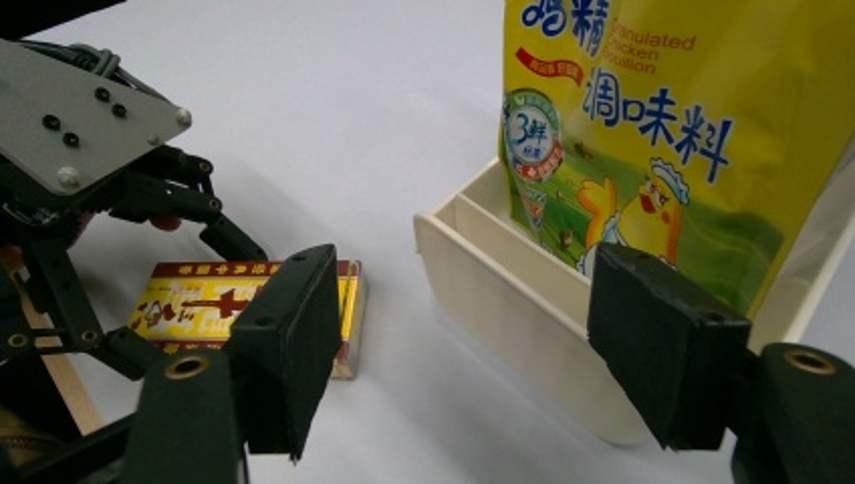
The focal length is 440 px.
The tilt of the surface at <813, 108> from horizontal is 86 deg.
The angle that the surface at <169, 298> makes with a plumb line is 88 deg.
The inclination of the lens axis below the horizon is 53 deg.
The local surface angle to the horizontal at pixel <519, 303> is 86 deg.
